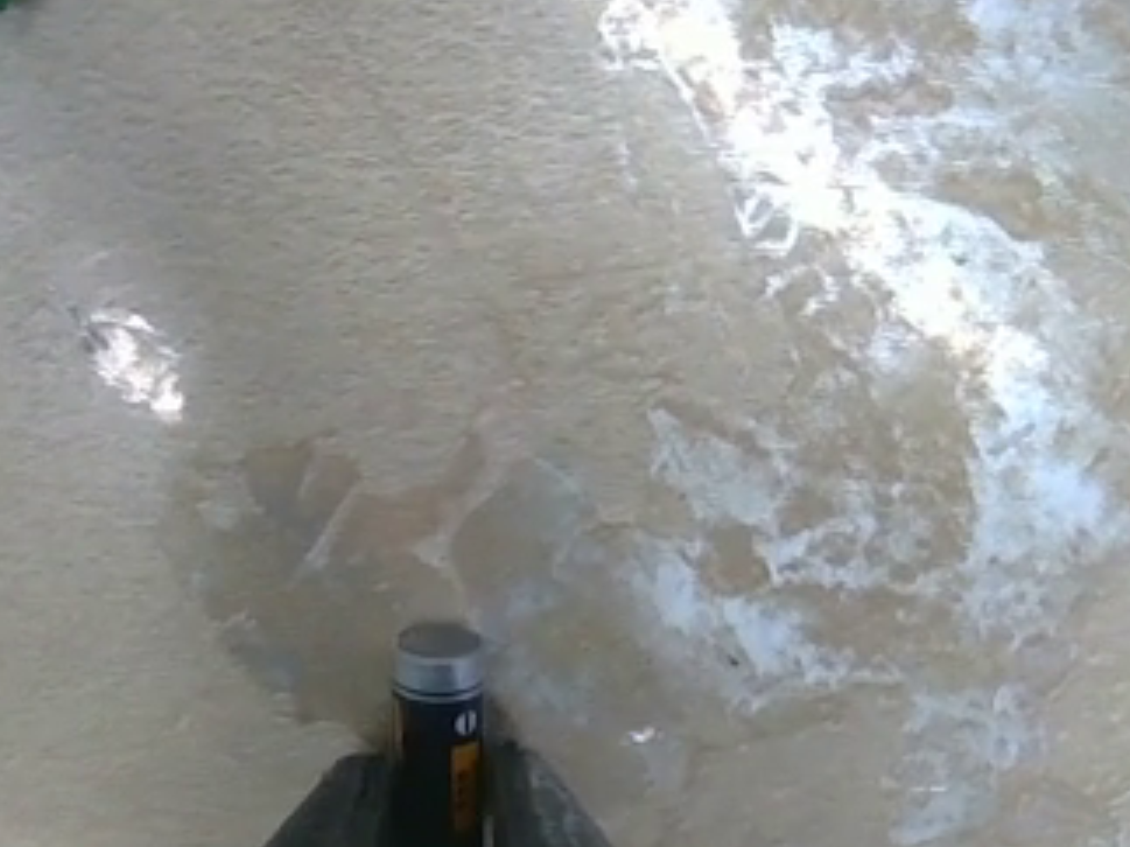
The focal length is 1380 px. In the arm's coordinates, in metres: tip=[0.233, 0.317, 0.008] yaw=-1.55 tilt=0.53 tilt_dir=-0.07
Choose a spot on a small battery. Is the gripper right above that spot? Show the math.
Small battery: pixel (439, 803)
Where the gripper would land: (434, 778)
Gap right in the image ≈ 0.000 m
Gap up in the image ≈ 0.000 m
Image right, in the arm's axes = (cos(yaw), sin(yaw)) = (cos(-1.55), sin(-1.55)) = (0.021, -1.000)
Image up, in the arm's axes = (-sin(yaw), cos(yaw)) = (1.000, 0.021)
Move = gap right * image right + gap up * image up = 0.000 * (0.021, -1.000) + 0.000 * (1.000, 0.021) = (0.000, 0.000) m
New position = tip + move = (0.233, 0.317) + (0.000, 0.000) = (0.233, 0.317) m
Length of the move = sqrt(0.000^2 + 0.000^2) = 0.000 m
Lined up (within 0.02 m)? 0.000 < 0.02, so yes
